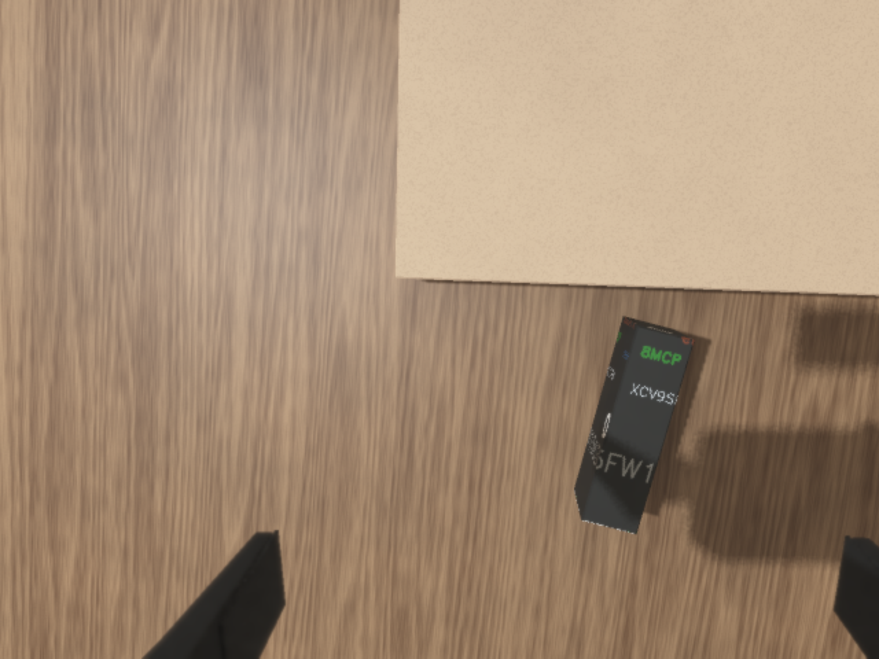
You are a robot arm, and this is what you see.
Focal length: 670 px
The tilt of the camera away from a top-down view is 10°.
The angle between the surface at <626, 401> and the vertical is 90°.
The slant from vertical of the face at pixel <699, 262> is 90°.
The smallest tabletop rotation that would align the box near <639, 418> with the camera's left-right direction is 76°.
